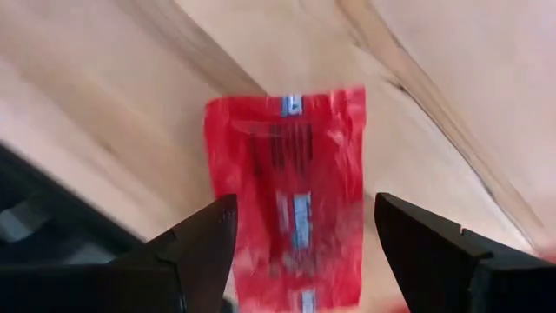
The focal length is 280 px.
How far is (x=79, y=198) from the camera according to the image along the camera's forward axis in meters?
0.130

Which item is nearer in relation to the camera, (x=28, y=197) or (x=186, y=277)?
(x=186, y=277)

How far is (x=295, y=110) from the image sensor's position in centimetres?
10.1

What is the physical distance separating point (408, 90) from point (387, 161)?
2.8 cm

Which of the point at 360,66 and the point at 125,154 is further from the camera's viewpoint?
the point at 125,154

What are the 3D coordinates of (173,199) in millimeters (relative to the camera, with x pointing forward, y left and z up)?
(127, 50, -19)

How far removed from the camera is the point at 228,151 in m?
0.107

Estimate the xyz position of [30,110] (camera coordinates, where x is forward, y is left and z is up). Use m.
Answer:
(0.111, 0.101, 0.018)

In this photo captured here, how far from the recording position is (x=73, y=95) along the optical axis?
0.108 metres

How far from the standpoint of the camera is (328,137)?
104 mm

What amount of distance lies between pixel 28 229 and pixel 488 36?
19.9cm

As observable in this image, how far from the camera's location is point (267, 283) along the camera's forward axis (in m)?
0.122

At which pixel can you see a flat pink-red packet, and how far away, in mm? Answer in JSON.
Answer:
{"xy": [287, 191], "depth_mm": 109}

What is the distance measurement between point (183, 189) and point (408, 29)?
0.107 m

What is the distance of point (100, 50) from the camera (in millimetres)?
100

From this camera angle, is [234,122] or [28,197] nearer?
[234,122]

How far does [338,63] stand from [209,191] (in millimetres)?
74

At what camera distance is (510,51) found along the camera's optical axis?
9.2 cm
